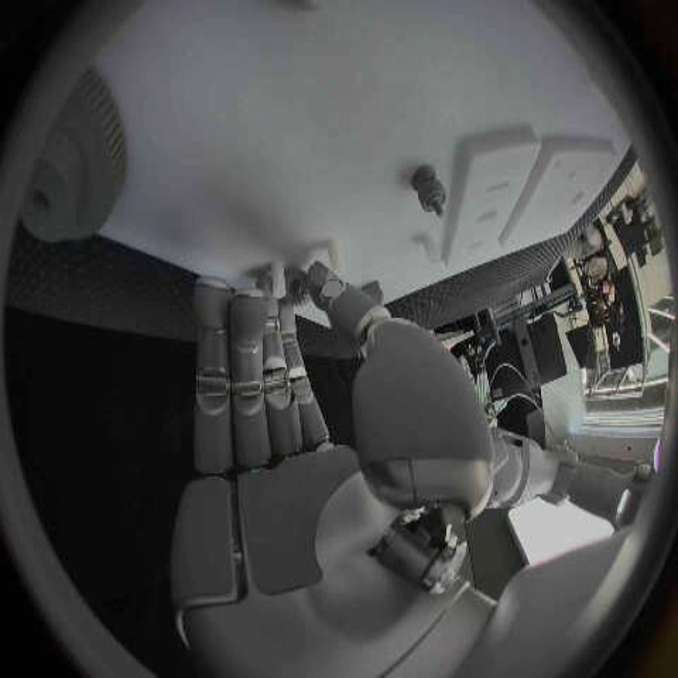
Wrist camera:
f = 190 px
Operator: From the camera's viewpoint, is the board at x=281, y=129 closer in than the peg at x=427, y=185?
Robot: yes
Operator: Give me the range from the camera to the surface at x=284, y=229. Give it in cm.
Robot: around 9.7 cm
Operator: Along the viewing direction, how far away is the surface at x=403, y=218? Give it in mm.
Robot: around 108 mm
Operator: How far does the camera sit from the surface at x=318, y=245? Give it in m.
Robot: around 0.116 m
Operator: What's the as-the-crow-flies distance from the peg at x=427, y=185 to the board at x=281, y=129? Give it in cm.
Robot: around 6.8 cm
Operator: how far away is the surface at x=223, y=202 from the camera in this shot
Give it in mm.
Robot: around 70 mm
